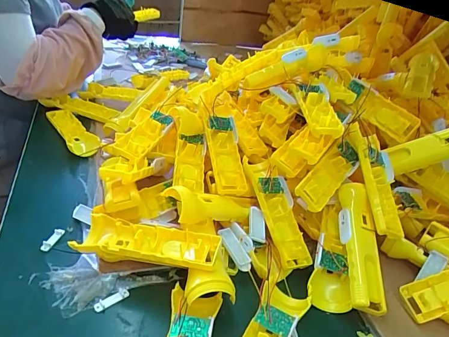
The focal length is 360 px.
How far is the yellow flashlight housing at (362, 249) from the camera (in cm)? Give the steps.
Endpoints: (348, 182), (370, 314)
Physical size ≈ 16.1 cm
Apparent size = sqrt((370 - 348)^2 + (314 - 182)^2) = 134 px
Distance = focal length * physical size / apparent size = 360 * 16.1 / 134 = 43.3 cm
